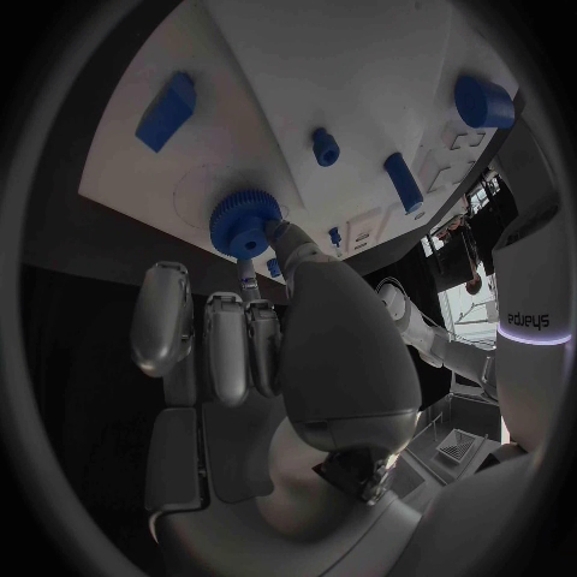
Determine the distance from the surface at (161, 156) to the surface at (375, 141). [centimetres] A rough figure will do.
Taking depth into account, the surface at (161, 156) and the surface at (375, 141) are 13 centimetres apart.
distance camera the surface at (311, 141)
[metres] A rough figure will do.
From the lens, the surface at (311, 141) is about 0.08 metres away.
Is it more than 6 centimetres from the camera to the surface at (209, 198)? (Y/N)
Y
